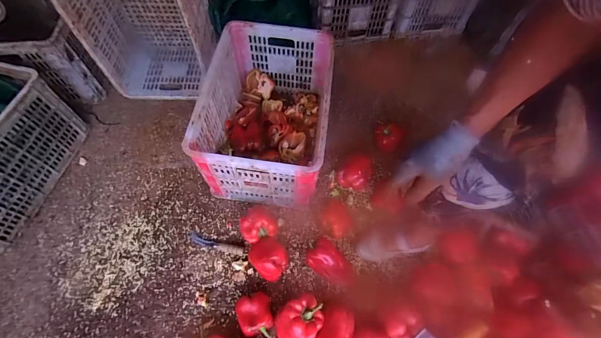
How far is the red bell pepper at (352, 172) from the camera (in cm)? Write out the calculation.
Edge pixels: (336, 171), (372, 171)
Real size ~ 11.8 cm
Apparent size = 372 - 336 = 36 px
Focal length ~ 290 px
Depth = focal length * real size / apparent size = 290 * 11.8 / 36 = 95.1 cm
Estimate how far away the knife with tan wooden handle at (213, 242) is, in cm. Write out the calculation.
Edge pixels: (189, 236), (245, 253)
Real size ~ 18.3 cm
Apparent size = sqrt((245 - 189)**2 + (253 - 236)**2) = 59 px
Depth = focal length * real size / apparent size = 290 * 18.3 / 59 = 89.9 cm
